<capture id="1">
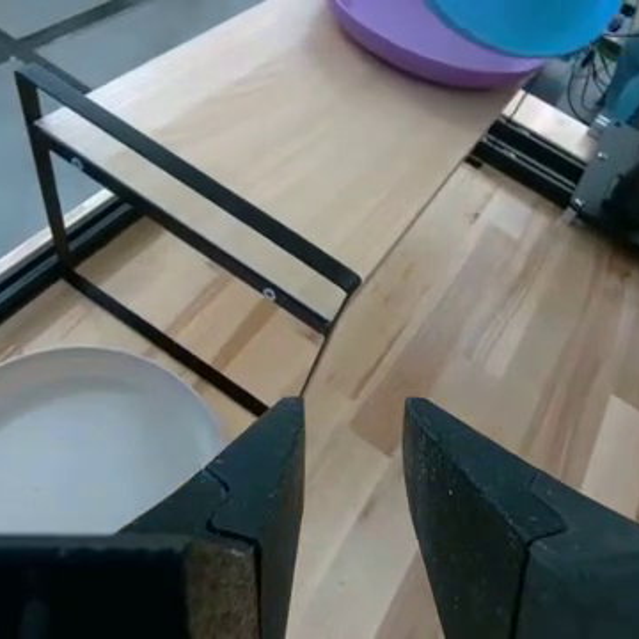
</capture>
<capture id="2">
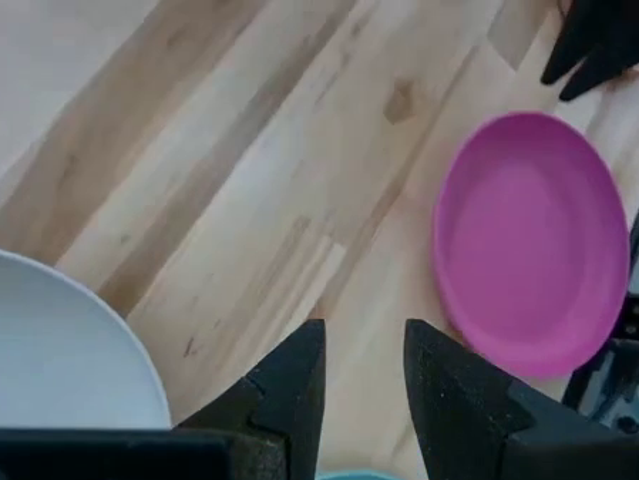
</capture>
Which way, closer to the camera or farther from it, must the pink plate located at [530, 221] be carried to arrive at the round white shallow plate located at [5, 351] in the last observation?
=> closer
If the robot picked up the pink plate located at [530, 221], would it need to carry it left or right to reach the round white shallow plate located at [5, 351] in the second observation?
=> left
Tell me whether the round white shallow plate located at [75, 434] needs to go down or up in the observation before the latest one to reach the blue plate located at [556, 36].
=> up
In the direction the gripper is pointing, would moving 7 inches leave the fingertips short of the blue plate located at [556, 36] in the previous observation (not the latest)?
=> yes
